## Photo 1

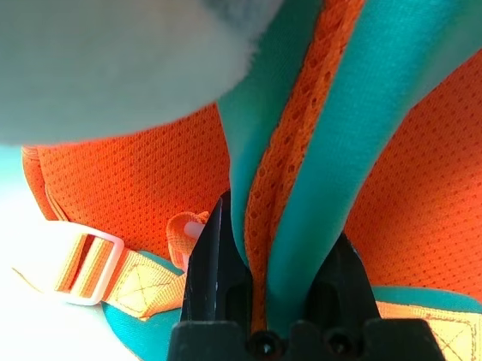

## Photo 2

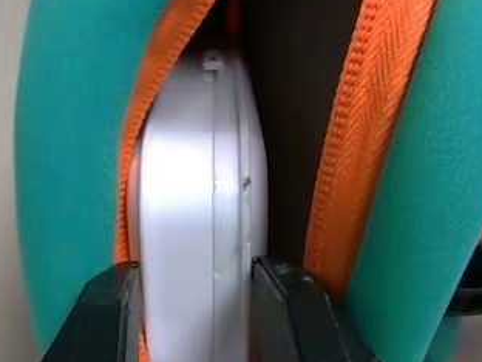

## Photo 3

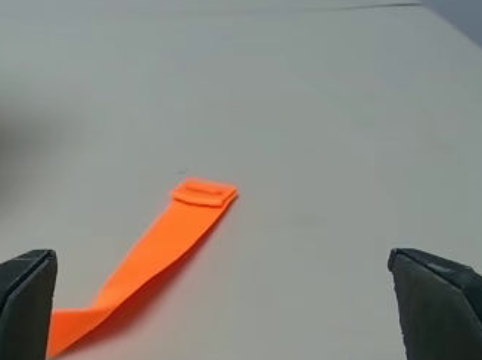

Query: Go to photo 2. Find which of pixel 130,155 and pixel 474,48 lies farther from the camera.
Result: Pixel 130,155 sits farther back.
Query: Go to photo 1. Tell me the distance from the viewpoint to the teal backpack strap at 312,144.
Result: About 6.5 centimetres from the camera.
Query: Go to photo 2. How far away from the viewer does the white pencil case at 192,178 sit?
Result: About 12.6 centimetres.
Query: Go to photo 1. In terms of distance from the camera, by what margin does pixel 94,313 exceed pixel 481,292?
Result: 5.9 centimetres, approximately.
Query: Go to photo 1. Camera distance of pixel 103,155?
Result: Pixel 103,155 sits about 13.4 centimetres away.
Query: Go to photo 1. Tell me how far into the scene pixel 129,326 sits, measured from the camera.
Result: The camera is 14.7 centimetres from pixel 129,326.
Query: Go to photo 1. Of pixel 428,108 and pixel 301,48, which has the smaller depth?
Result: Pixel 301,48, by the look of it.
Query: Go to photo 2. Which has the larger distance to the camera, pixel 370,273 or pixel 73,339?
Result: Pixel 370,273 sits farther back.
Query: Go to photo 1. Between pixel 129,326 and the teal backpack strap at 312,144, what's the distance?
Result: About 12.6 centimetres apart.
